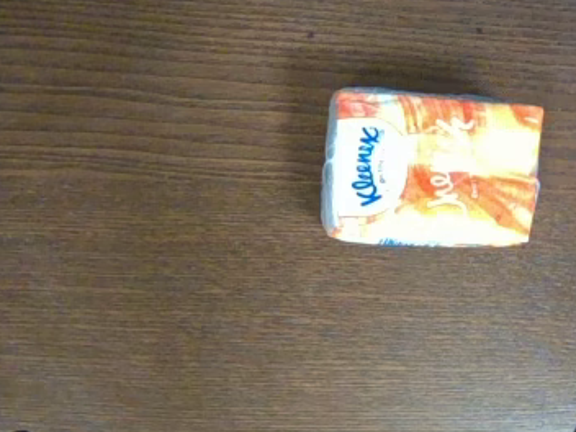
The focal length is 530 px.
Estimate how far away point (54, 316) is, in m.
0.210
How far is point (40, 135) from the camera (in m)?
0.204
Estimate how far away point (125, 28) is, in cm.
20.2
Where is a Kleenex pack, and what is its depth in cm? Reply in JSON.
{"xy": [436, 171], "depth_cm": 18.8}
